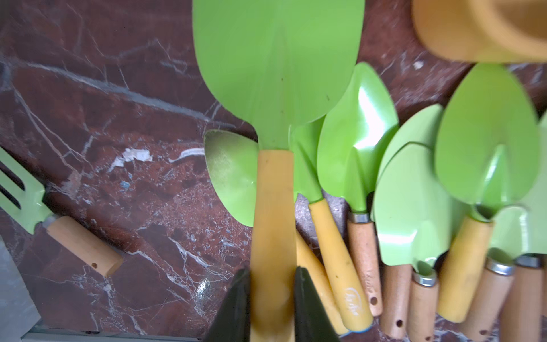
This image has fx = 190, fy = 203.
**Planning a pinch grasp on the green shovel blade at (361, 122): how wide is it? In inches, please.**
Approximately 2.3 inches.

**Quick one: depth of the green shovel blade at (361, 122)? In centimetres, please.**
Approximately 15.9 centimetres.

